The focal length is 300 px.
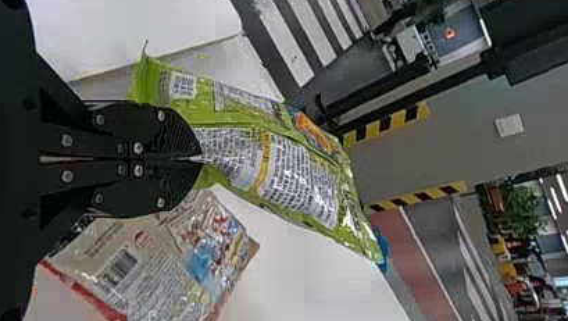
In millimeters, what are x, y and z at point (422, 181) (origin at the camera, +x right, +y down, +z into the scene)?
(1013, 152, 2166)

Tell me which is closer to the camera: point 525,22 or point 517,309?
point 525,22

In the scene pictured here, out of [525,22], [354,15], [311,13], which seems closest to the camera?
[525,22]

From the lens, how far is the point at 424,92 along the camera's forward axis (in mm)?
1202

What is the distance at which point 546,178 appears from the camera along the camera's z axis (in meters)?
8.176

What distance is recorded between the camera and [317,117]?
2321mm

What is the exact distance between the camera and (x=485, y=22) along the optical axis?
1.135 meters

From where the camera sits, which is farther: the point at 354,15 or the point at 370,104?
the point at 354,15

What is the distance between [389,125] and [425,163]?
0.370 meters

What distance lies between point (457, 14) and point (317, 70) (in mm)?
12058

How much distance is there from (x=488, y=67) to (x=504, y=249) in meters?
9.687

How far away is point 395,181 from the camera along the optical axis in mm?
2254

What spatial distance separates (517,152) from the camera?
5.984 ft

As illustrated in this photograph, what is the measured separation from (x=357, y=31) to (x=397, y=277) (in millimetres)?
3702

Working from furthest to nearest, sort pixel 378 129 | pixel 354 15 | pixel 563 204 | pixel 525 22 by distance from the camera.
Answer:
pixel 563 204
pixel 354 15
pixel 378 129
pixel 525 22

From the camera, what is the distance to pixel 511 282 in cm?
834.0

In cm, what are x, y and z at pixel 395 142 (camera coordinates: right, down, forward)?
(79.0, -12.8, 211.5)

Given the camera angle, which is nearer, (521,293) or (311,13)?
(311,13)

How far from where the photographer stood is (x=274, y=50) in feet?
7.345

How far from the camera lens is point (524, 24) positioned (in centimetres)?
105.0

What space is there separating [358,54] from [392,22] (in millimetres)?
2378

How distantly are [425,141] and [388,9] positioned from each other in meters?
7.578

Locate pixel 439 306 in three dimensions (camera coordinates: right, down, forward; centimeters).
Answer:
(179.5, 168.3, 341.9)
